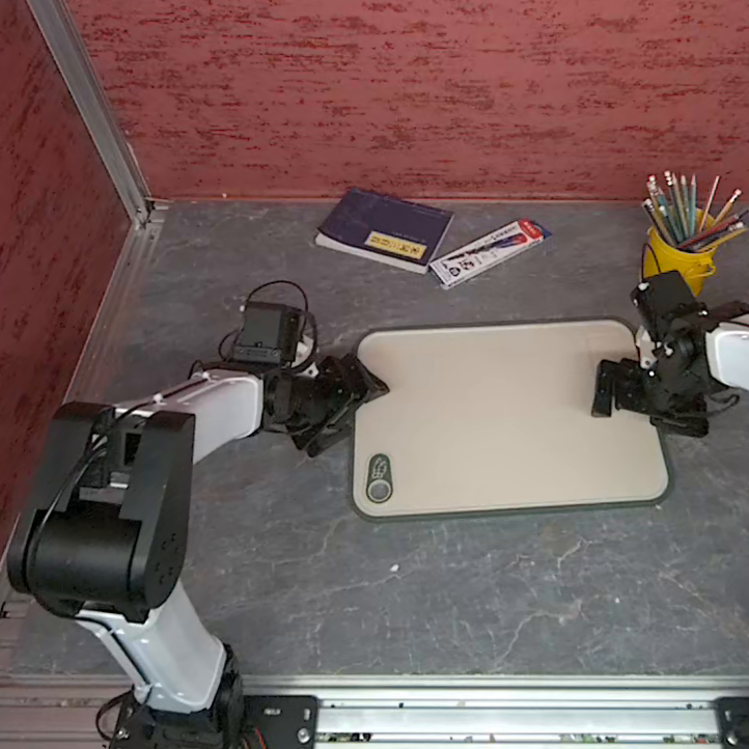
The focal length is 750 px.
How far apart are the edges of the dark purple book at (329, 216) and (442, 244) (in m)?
0.189
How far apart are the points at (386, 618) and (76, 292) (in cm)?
64.7
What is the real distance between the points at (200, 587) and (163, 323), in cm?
39.2
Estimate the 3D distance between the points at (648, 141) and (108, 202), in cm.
86.0
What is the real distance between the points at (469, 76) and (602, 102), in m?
0.205
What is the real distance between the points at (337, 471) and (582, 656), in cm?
35.5
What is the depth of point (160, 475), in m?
0.494
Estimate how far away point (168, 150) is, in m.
1.193
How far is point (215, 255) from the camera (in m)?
1.168
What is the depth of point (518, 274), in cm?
115.2
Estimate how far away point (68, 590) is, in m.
0.479
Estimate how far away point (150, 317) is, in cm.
108.9
